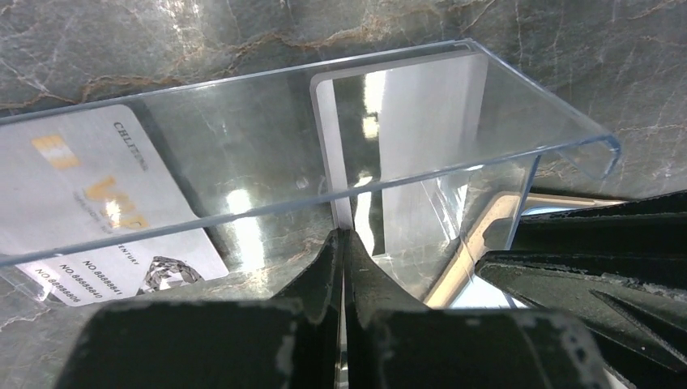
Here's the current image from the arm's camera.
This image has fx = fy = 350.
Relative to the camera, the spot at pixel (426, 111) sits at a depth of 130 millimetres.
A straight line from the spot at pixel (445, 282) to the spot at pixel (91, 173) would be 175 millimetres long.
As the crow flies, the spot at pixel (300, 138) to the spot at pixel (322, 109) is 13 millimetres.
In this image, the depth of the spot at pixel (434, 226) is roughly 175 millimetres.
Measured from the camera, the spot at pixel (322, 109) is 119 millimetres away.
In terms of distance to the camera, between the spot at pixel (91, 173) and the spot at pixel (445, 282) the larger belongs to the spot at pixel (445, 282).
